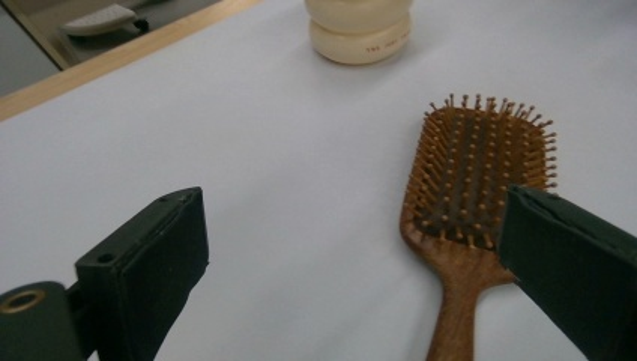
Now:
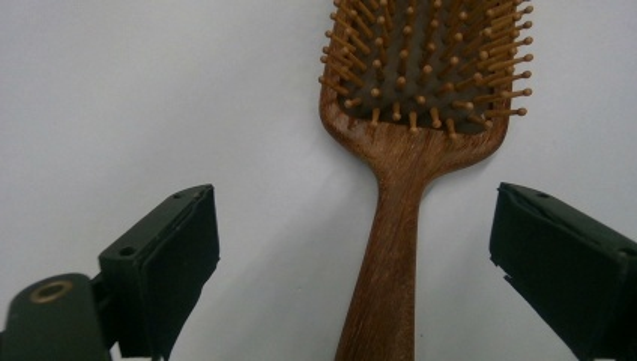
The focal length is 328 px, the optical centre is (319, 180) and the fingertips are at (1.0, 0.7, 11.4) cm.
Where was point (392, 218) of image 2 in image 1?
[454, 313]
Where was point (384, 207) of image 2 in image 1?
[447, 304]
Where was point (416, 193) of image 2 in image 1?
[473, 296]
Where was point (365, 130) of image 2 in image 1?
[434, 244]
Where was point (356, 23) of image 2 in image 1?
[430, 171]
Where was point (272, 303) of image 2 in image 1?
out of view
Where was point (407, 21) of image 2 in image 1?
[467, 174]
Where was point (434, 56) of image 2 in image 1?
[487, 198]
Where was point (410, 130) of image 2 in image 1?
[469, 247]
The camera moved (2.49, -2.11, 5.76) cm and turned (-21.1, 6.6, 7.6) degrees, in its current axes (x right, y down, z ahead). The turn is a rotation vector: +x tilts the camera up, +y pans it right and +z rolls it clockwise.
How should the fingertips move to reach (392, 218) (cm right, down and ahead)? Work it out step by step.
Same point in image 1: (454, 313)
Lens distortion: small
Without the rotation = (454, 313) rotated by (21.1, -6.6, -7.6) degrees = (411, 169)
Disparity in y = 169 - 218 = -49 px
Pixels from centre = 169 - 180 = -11 px
Depth = (focal length × move down - pixels from centre × move ahead) / disparity = (328 × (-2.11) - (-11) × 5.76) / (-49) = (-692.08 - (-63.36)) / (-49) = -628.72 / (-49) = 12.8 cm
Right of the camera = (x - centre x) × depth / focal length = (392 - 319) × 12.8 / 328 = 2.8 cm
Down from the camera = (y - centre y) × depth / focal length = (218 - 180) × 12.8 / 328 = 1.5 cm
Offset = (right, down, depth) - fingertips = (2.8, 1.5, 12.8) - (1.0, 0.7, 11.4) = (1.8, 0.8, 1.4) cm
Between the fingers? maybe
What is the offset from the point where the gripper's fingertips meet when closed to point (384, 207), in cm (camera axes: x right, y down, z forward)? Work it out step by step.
Same point in image 1: (447, 304)
Lens distortion: small
Without the rotation = (447, 304) rotated by (21.1, -6.6, -7.6) degrees = (405, 162)
Disparity in y = 162 - 207 = -45 px
Pixels from centre = 162 - 180 = -18 px
Depth = (focal length × move down - pixels from centre × move ahead) / disparity = (328 × (-2.11) - (-18) × 5.76) / (-45) = (-692.08 - (-103.68)) / (-45) = -588.4 / (-45) = 13.1 cm
Right of the camera = (x - centre x) × depth / focal length = (384 - 319) × 13.1 / 328 = 2.6 cm
Down from the camera = (y - centre y) × depth / focal length = (207 - 180) × 13.1 / 328 = 1.1 cm
Offset = (right, down, depth) - fingertips = (2.6, 1.1, 13.1) - (1.0, 0.7, 11.4) = (1.6, 0.4, 1.7) cm
Between the fingers? no
